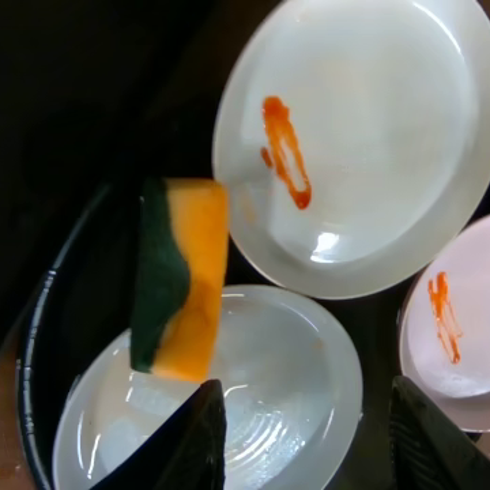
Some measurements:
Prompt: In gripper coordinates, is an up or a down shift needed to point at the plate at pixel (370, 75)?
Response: up

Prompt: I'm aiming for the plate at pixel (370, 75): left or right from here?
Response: right

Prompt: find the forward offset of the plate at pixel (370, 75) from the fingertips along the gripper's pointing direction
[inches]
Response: 7.8

